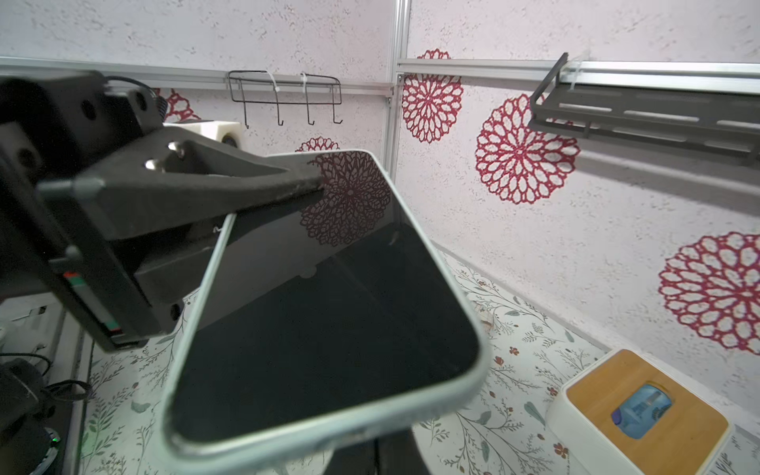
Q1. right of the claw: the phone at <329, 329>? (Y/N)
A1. N

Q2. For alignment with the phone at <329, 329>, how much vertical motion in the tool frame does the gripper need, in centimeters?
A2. up by 3.7

